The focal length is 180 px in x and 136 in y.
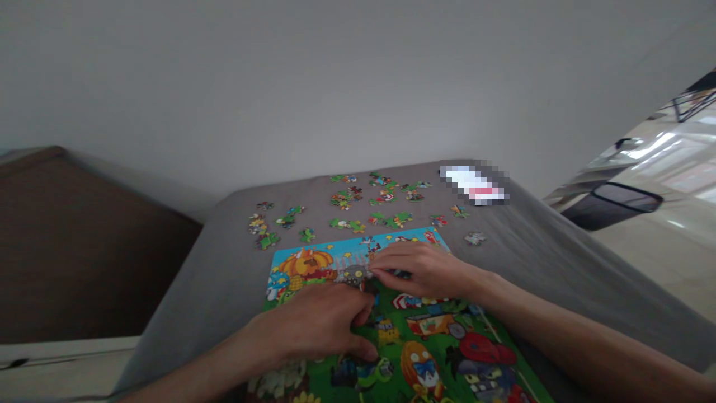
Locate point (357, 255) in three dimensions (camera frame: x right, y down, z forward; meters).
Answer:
(-0.010, 0.119, 0.302)

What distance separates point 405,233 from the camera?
33.3 cm

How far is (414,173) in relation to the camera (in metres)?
0.46

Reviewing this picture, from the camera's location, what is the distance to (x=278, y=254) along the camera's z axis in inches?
12.37

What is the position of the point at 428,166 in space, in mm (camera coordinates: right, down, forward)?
(176, -128, 481)

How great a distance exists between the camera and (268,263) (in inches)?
11.91

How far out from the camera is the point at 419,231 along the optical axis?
333mm

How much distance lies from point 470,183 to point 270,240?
0.47 metres

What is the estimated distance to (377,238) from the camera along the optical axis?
32.7 cm

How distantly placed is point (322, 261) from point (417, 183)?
31.0 cm

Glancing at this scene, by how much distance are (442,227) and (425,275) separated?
6.67 inches

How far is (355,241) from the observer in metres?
0.33

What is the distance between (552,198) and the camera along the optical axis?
1122 millimetres

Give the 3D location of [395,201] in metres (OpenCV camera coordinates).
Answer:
(0.070, -0.004, 0.394)

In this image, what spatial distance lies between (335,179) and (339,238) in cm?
21.9

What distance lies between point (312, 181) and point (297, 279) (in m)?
0.30

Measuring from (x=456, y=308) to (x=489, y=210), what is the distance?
240mm

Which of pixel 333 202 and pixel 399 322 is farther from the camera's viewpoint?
pixel 333 202

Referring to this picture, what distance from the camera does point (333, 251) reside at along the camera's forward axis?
0.31 m
